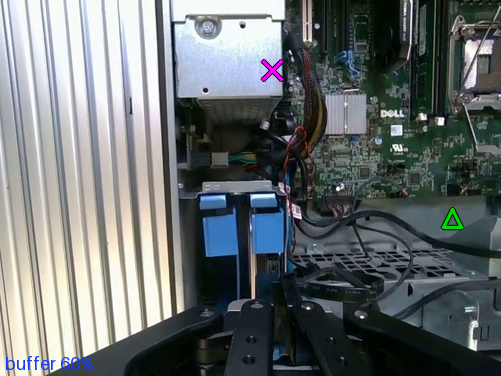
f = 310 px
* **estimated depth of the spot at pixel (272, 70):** 18 centimeters
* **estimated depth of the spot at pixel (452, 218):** 36 centimeters
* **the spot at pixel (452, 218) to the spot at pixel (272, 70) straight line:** 31 centimeters
